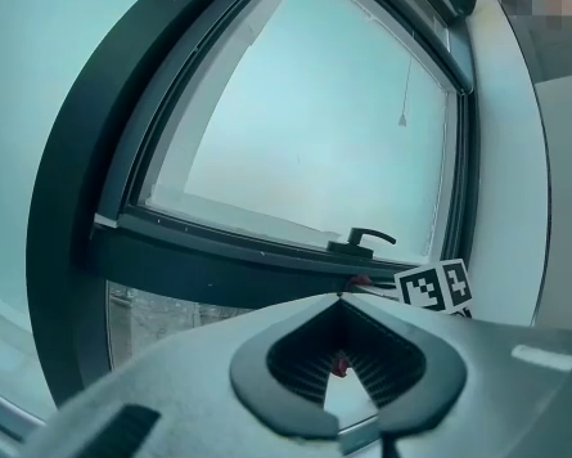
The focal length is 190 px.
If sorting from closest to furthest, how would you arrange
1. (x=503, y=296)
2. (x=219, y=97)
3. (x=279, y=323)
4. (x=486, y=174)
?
1. (x=279, y=323)
2. (x=219, y=97)
3. (x=503, y=296)
4. (x=486, y=174)

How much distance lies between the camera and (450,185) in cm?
50.9

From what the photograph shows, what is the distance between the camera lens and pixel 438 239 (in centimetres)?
53.1

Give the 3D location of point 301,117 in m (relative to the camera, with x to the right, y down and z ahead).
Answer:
(0.024, -0.224, 0.355)

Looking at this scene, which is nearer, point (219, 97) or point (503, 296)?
point (219, 97)

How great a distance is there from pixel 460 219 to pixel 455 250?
0.11 meters

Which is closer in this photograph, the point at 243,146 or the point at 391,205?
the point at 243,146

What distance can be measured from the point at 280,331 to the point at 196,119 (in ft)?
1.15

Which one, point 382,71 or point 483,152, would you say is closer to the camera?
point 382,71

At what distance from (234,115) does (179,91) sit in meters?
0.10

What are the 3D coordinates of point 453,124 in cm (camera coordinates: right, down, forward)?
(62.8, -39.8, 50.0)

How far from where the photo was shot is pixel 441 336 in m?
0.06

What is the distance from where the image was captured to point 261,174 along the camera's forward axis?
1.143 ft

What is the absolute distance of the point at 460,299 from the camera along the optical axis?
17.2 centimetres

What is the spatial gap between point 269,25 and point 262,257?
0.47 metres

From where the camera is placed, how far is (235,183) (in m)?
0.34

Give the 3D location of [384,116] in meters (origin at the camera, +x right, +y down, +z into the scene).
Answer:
(0.256, -0.303, 0.421)

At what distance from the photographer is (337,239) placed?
1.315 feet

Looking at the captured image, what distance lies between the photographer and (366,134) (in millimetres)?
409

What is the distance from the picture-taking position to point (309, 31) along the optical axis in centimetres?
32.2

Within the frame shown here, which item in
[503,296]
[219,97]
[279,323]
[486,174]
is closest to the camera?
[279,323]

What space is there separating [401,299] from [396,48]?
74.0cm

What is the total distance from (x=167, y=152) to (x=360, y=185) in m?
0.39
